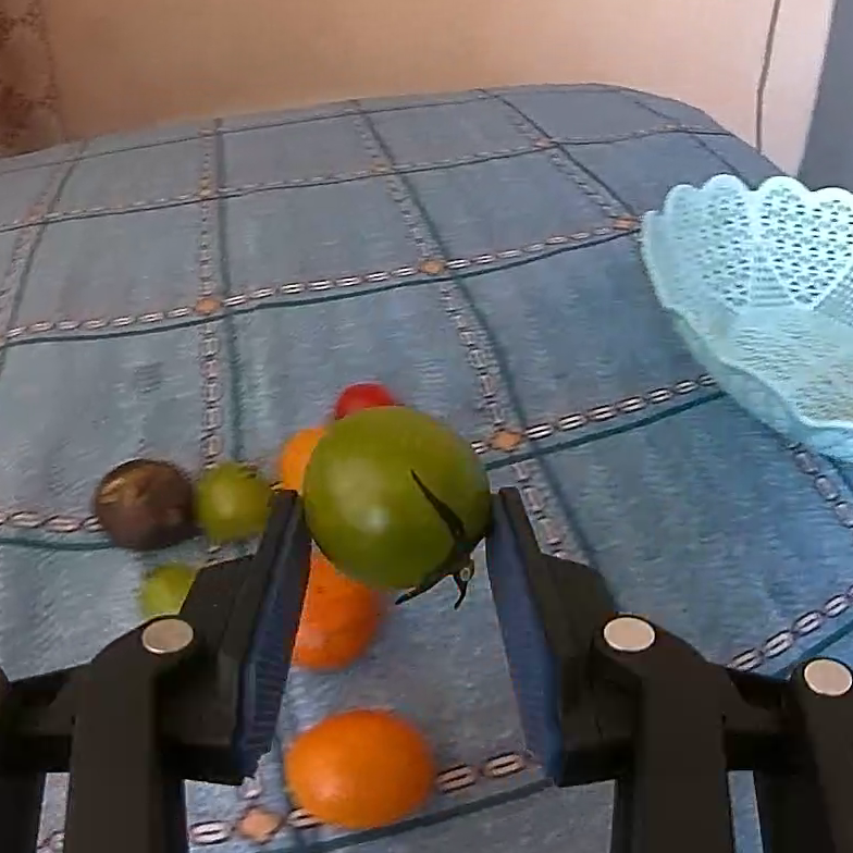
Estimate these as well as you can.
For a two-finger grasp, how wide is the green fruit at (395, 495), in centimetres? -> I'd put it at 3.1 cm.
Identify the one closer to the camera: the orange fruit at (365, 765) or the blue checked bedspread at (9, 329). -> That's the orange fruit.
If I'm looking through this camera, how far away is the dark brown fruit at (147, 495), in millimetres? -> Looks like 232 mm.
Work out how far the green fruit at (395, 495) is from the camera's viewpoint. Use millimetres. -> The depth is 102 mm.
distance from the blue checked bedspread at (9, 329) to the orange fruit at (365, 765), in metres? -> 0.298 m
